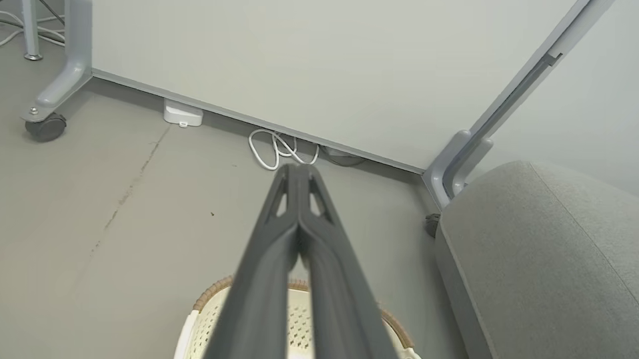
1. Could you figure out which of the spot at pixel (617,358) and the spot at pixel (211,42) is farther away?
the spot at pixel (211,42)
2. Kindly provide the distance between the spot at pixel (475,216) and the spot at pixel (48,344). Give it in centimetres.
71.8 cm
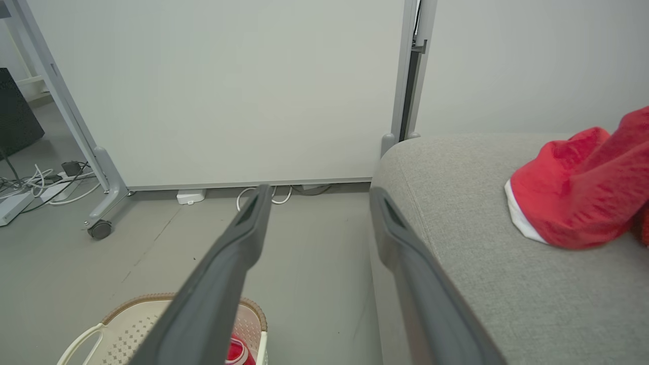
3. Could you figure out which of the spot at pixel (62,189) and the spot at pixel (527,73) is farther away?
the spot at pixel (62,189)
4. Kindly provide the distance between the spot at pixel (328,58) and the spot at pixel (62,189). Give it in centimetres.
123.8 cm
